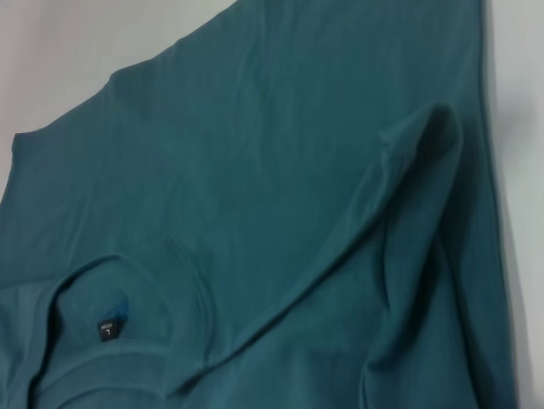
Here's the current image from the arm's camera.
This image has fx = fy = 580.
**Question:** the depth at the surface at (526,134), in inches? Format: JSON
**Answer:** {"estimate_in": 10.0}

**Question:** Which one's nearer, the surface at (195,68) or the surface at (137,44)? Format: JSON
**Answer:** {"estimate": "surface at (195,68)"}

**Question:** I want the one farther from the camera, the surface at (415,297) or the surface at (227,331). Format: JSON
**Answer:** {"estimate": "surface at (227,331)"}

**Question:** I'd like to know the distance between the surface at (137,44) and the surface at (33,107). In inches, please. Format: JSON
**Answer:** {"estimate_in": 8.0}

**Question:** Tell me how far into the scene the surface at (523,284) sits, measured from the camera. In inches, please. Format: JSON
**Answer:** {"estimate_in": 8.9}

**Question:** What's the depth to the surface at (33,107), in inches? Format: JSON
**Answer:** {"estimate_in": 28.4}

**Question:** If you measured straight from the surface at (195,68) to the surface at (227,331) with a ruler, what would you get, in inches? Format: JSON
**Answer:** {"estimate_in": 9.9}

